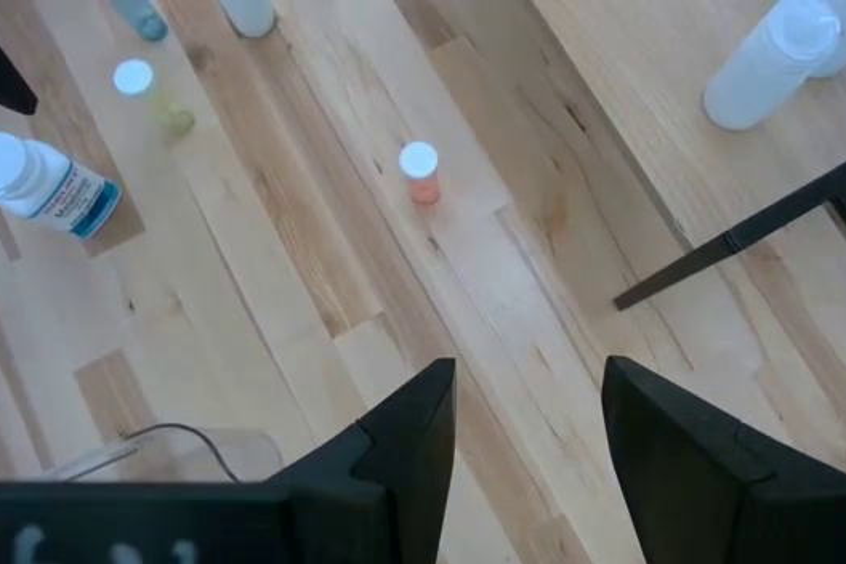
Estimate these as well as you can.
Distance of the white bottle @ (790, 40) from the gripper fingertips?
Around 20 cm to the white bottle @ (790, 40).
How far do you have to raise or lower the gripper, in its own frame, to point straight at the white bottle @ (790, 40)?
Move the gripper 8 cm up.
